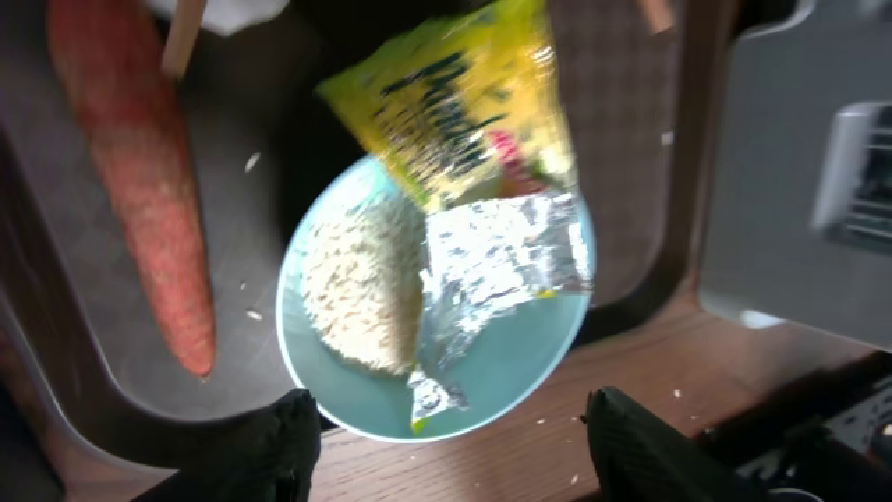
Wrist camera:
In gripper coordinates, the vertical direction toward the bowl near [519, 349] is down.
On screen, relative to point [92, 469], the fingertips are higher.
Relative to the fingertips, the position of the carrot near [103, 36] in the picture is higher.
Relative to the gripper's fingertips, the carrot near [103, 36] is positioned 0.090 metres to the left, 0.071 metres up and 0.060 metres forward.
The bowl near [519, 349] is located 0.108 metres from the end effector's fingertips.
